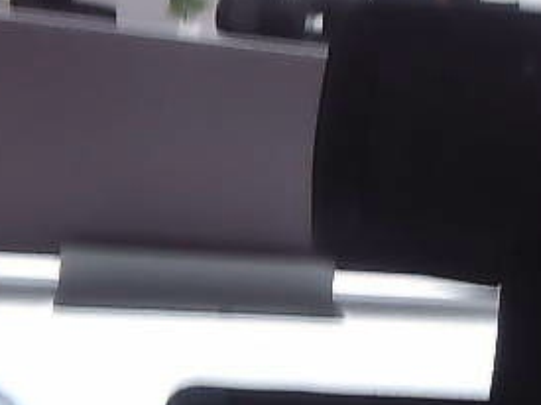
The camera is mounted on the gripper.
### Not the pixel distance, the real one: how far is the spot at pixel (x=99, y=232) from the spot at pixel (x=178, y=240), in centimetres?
11 centimeters

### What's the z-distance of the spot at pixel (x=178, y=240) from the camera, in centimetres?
124 centimeters

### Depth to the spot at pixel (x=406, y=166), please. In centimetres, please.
47 centimeters

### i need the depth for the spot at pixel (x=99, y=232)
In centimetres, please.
123 centimeters

